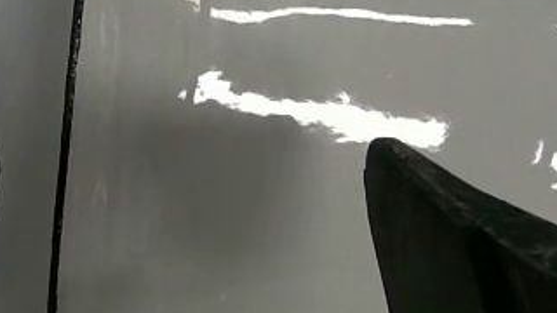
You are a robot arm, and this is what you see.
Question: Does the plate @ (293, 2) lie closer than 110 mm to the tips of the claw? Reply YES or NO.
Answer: YES

